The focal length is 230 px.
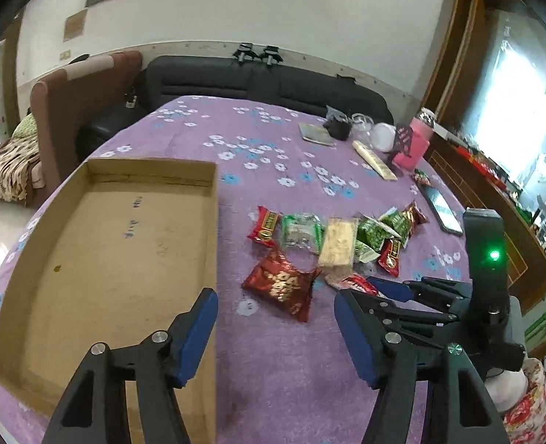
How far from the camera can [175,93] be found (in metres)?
1.246

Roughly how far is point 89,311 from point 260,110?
2.054 feet

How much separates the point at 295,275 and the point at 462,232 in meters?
0.429

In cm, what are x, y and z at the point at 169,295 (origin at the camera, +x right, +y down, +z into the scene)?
(-9.0, 6.3, 17.4)

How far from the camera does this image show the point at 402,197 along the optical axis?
1.348 ft

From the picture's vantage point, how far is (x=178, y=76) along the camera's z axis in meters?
1.194

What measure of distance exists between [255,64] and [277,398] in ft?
5.304

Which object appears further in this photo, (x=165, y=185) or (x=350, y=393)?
(x=165, y=185)

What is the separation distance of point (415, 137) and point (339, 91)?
110.1 centimetres

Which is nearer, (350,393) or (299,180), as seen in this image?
(350,393)

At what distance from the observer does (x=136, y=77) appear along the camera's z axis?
1.169m

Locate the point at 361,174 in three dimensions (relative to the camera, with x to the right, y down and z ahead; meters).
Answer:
(0.182, -0.099, 0.435)

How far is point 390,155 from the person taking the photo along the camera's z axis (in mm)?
518

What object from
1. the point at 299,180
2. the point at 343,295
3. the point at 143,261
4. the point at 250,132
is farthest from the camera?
the point at 250,132

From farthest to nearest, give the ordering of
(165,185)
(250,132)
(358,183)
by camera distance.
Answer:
(250,132) → (358,183) → (165,185)

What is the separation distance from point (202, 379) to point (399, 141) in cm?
59.0

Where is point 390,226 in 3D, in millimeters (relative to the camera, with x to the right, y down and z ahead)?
(173, 5, 300)

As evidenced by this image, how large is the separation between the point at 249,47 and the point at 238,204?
4.924 ft

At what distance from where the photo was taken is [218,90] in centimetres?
127.1

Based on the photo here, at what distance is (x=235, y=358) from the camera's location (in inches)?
6.00

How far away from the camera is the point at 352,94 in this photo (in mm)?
1337

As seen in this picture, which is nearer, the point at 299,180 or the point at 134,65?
the point at 299,180

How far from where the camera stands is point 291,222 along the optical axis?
25.3 centimetres
